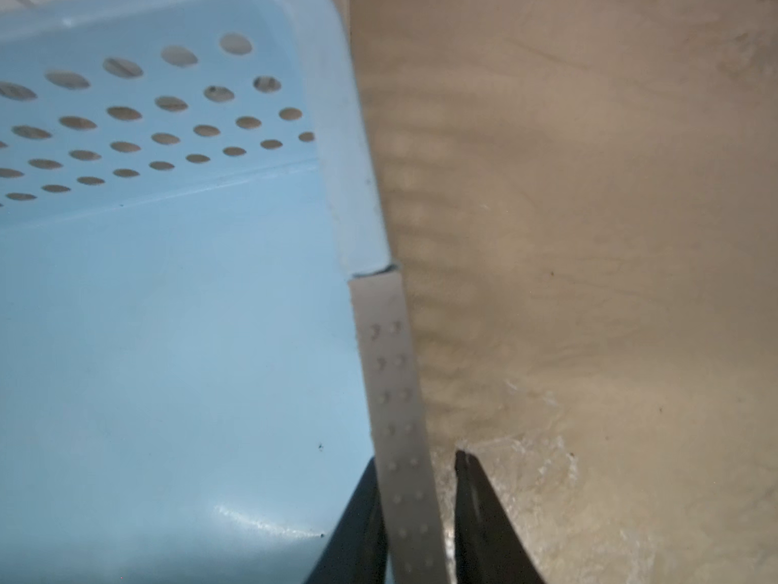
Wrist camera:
how much the gripper must go left-right, up-down and front-back for touching the basket at [348, 192], in cm? Return JSON. Count right and down and forward as positive.
=> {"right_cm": -1.7, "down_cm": -7.1, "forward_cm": 1.0}
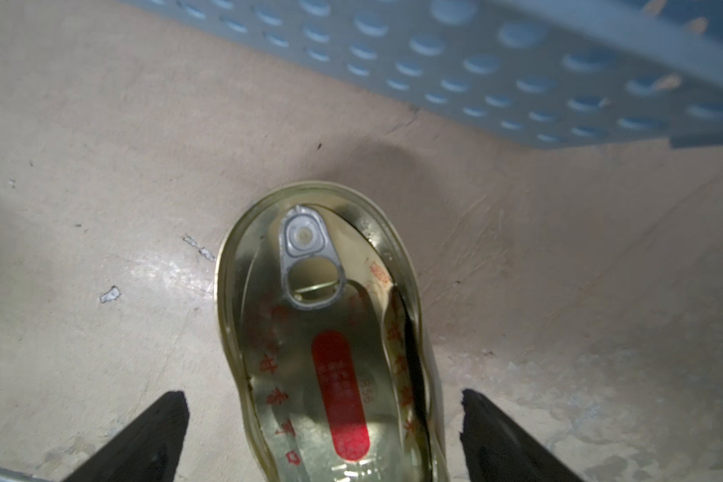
how much the gripper must go left-right, up-down and front-back for touching the oval tin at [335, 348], in cm? Return JSON. Use signs: + is right and down and forward.
=> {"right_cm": 0.4, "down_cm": -1.3, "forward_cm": 1.3}
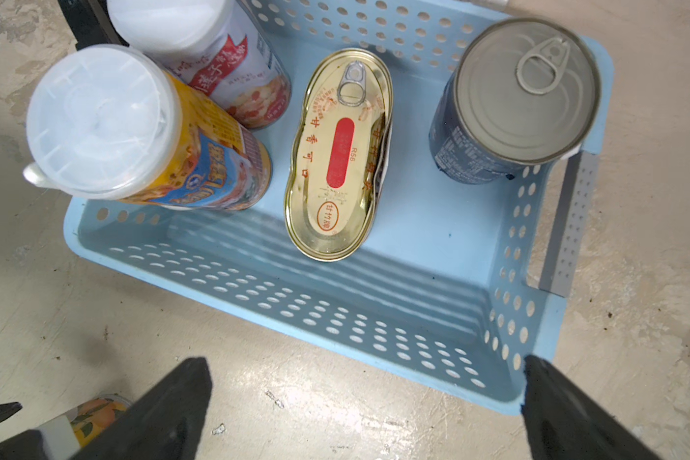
how much the gripper must go left-right, up-down and front-back for touching the dark pull-tab can, in cm? Return JSON. Count right and down and forward as positive.
=> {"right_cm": 8.0, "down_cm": -5.0, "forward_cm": 11.7}
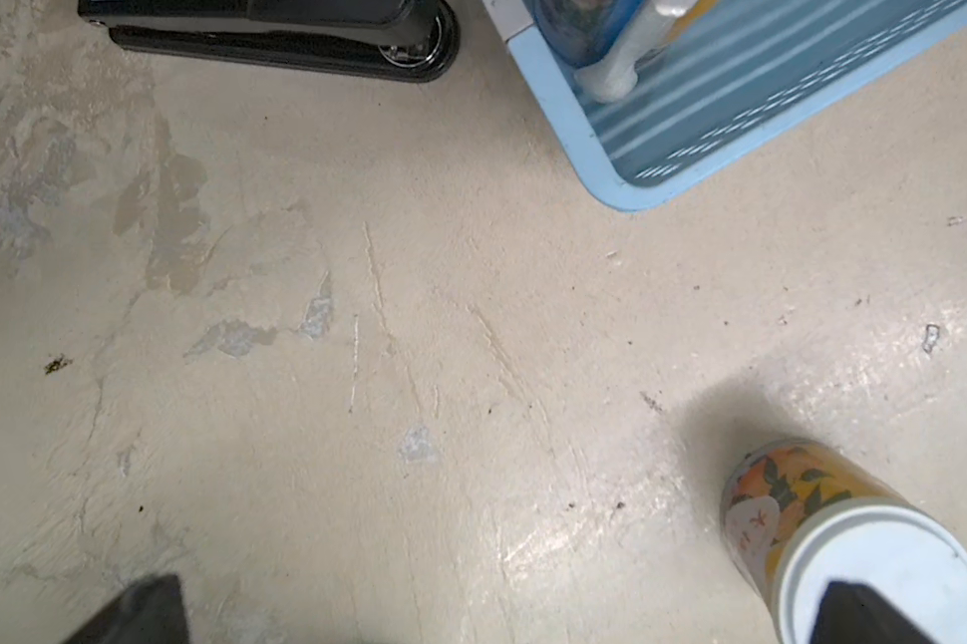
how much the gripper must go left-right, up-down and front-back for touching the stapler at [275, 6], in cm? Return JSON. Positive means right and down and forward.
=> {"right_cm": -8.3, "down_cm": -4.8, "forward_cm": 18.7}
